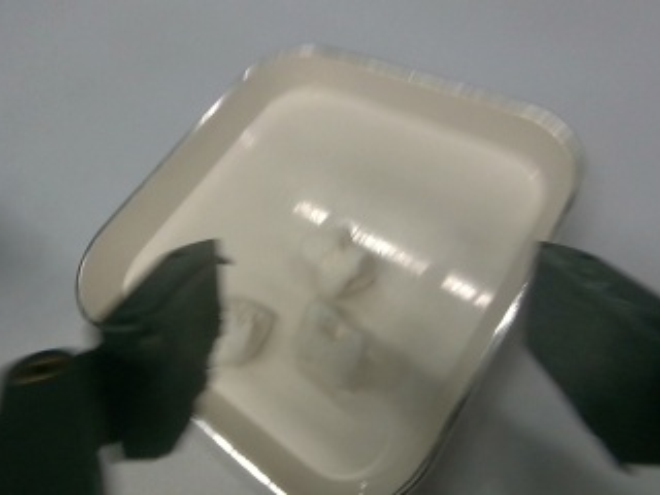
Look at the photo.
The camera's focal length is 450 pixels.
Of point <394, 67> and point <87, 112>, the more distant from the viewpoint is point <87, 112>.
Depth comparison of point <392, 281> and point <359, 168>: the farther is point <359, 168>.
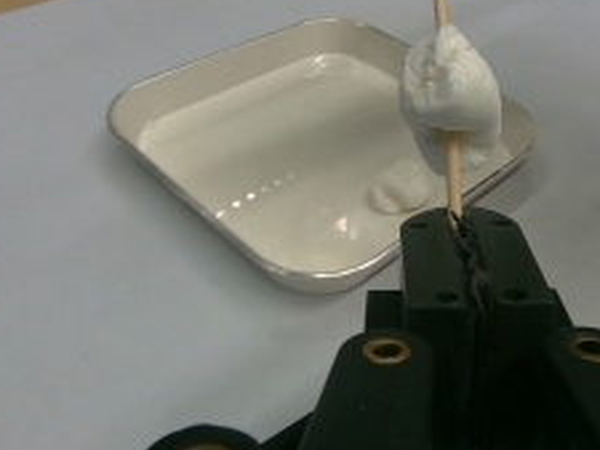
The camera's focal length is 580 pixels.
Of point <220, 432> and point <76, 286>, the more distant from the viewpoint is point <76, 286>.
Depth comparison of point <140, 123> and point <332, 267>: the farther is point <140, 123>.
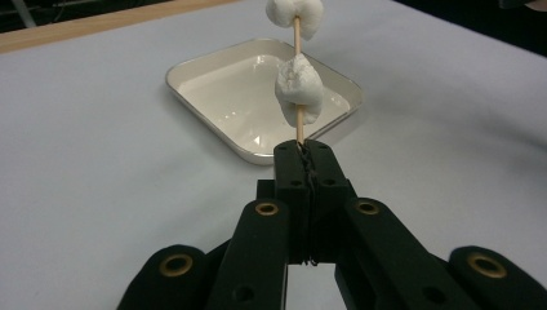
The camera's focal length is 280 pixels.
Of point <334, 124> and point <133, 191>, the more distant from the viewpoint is point <334, 124>.
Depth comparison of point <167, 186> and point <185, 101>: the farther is point <185, 101>.
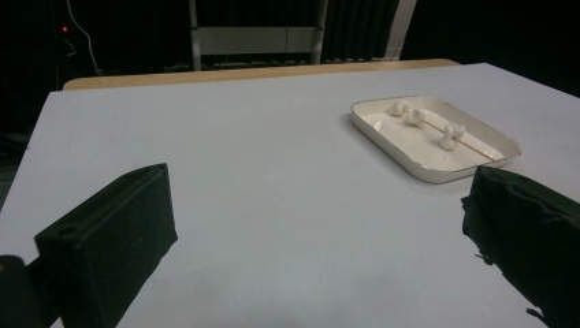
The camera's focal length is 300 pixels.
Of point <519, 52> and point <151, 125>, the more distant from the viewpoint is point <519, 52>.
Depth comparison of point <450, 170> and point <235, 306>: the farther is point <450, 170>.
